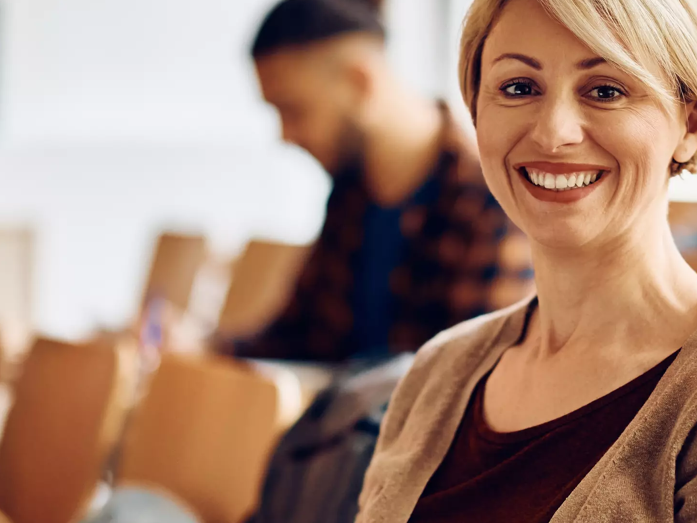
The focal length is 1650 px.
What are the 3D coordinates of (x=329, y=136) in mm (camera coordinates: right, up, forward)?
(-36, 241, 3220)

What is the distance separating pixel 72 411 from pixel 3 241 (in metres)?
4.47

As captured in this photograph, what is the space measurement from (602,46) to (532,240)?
198mm

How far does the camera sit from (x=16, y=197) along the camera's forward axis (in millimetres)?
7511

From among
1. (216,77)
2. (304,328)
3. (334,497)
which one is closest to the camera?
(334,497)

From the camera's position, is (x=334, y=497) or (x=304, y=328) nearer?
(x=334, y=497)

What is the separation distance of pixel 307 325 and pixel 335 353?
0.30 feet

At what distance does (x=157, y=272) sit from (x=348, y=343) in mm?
2891

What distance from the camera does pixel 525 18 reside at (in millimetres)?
1508

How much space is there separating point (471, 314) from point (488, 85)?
1386 millimetres

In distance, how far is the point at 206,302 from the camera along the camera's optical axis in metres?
6.57

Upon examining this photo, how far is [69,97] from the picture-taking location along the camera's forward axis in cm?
765

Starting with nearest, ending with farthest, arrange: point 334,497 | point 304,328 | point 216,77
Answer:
point 334,497
point 304,328
point 216,77

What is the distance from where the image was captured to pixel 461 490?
4.87 feet

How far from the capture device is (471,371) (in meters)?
1.61

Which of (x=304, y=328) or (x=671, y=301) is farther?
(x=304, y=328)

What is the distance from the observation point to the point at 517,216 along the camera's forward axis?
1.54 m

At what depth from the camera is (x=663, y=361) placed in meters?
1.41

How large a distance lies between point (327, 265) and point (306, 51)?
0.47m

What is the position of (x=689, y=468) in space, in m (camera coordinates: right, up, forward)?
(0.27, -0.17, 1.30)

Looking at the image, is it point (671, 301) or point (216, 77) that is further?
point (216, 77)

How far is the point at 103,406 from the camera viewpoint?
3056 mm

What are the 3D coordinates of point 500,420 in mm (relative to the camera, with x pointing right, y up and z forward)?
(143, -149, 1532)
